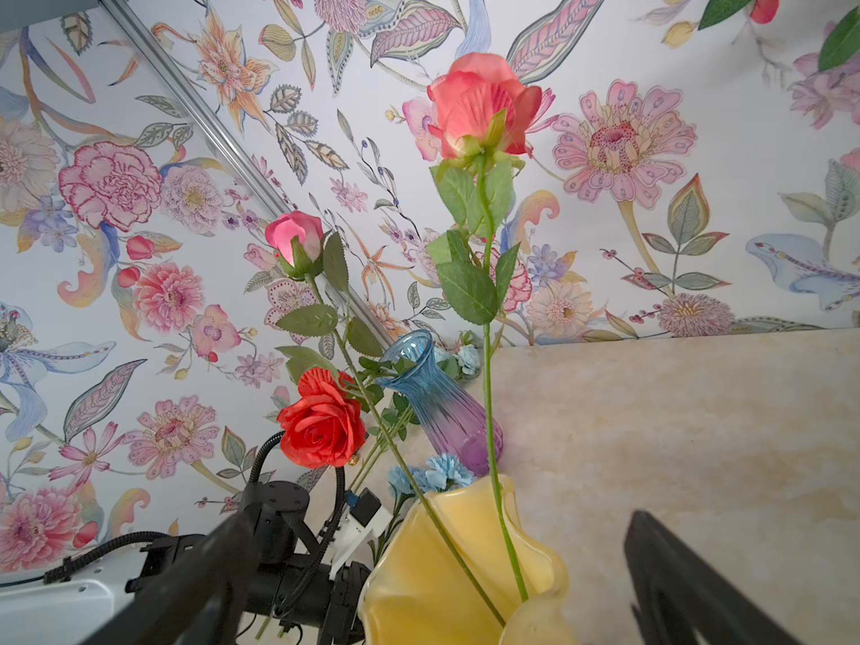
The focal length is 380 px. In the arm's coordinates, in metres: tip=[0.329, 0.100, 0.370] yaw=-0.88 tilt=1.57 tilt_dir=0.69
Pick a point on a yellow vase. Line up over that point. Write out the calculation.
Yellow vase: at (433, 632)
Spot straight below the gripper: below the picture
Gap right in the picture ≈ -0.126 m
Gap up in the picture ≈ 0.091 m
Picture right, in the arm's axes = (cos(yaw), sin(yaw)) = (cos(-0.88), sin(-0.88)) = (0.637, -0.771)
Picture up, in the arm's axes = (-sin(yaw), cos(yaw)) = (0.771, 0.637)
Move = gap right × picture right + gap up × picture up = -0.126 × (0.637, -0.771) + 0.091 × (0.771, 0.637) = (-0.010, 0.155) m
New position = tip + move = (0.329, 0.100) + (-0.010, 0.155) = (0.319, 0.255) m
Length of the move = √((-0.010)² + 0.155²) = 0.155 m
Lined up already (within 0.02 m)? 0.155 ≥ 0.02, so no
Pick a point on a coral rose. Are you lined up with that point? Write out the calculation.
Coral rose: at (321, 421)
Spot straight below the gripper: below the picture
Gap right in the picture ≈ -0.162 m
Gap up in the picture ≈ 0.201 m
Picture right, in the arm's axes = (cos(yaw), sin(yaw)) = (cos(-0.88), sin(-0.88)) = (0.637, -0.771)
Picture up, in the arm's axes = (-sin(yaw), cos(yaw)) = (0.771, 0.637)
Move = gap right × picture right + gap up × picture up = -0.162 × (0.637, -0.771) + 0.201 × (0.771, 0.637) = (0.052, 0.253) m
New position = tip + move = (0.329, 0.100) + (0.052, 0.253) = (0.381, 0.353) m
Length of the move = √(0.052² + 0.253²) = 0.258 m
Lined up (within 0.02 m)? 0.258 ≥ 0.02, so no
